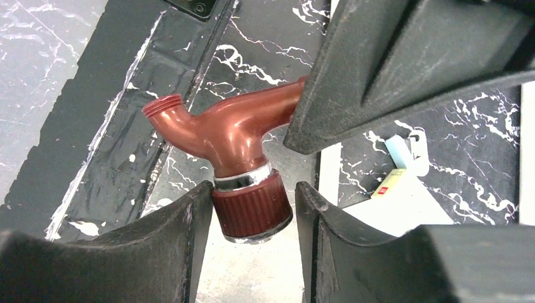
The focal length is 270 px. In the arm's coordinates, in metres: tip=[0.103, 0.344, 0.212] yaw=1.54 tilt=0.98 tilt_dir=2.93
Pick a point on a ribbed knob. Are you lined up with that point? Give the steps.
Ribbed knob: at (253, 208)
Where the gripper would land, going straight down: (253, 186)
Gap right in the picture ≈ -0.006 m
Gap up in the picture ≈ -0.009 m
Picture right, in the arm's axes = (cos(yaw), sin(yaw)) = (cos(1.54), sin(1.54)) = (0.031, 1.000)
Picture up, in the arm's axes = (-sin(yaw), cos(yaw)) = (-1.000, 0.031)
Move = gap right * picture right + gap up * picture up = -0.006 * (0.031, 1.000) + (-0.009) * (-1.000, 0.031) = (0.009, -0.006) m
Target = tip + move = (0.103, 0.344) + (0.009, -0.006) = (0.112, 0.338) m
Length of the move = sqrt(0.009^2 + (-0.006)^2) = 0.011 m
Lined up (within 0.02 m)? 0.011 < 0.02, so yes
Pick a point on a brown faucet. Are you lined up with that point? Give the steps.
Brown faucet: at (217, 136)
Where the gripper would land, going straight down: (253, 186)
Gap right in the picture ≈ -0.022 m
Gap up in the picture ≈ 0.024 m
Picture right, in the arm's axes = (cos(yaw), sin(yaw)) = (cos(1.54), sin(1.54)) = (0.031, 1.000)
Picture up, in the arm's axes = (-sin(yaw), cos(yaw)) = (-1.000, 0.031)
Move = gap right * picture right + gap up * picture up = -0.022 * (0.031, 1.000) + 0.024 * (-1.000, 0.031) = (-0.025, -0.021) m
Target = tip + move = (0.103, 0.344) + (-0.025, -0.021) = (0.078, 0.323) m
Length of the move = sqrt((-0.025)^2 + (-0.021)^2) = 0.033 m
Lined up (within 0.02 m)? 0.033 >= 0.02, so no
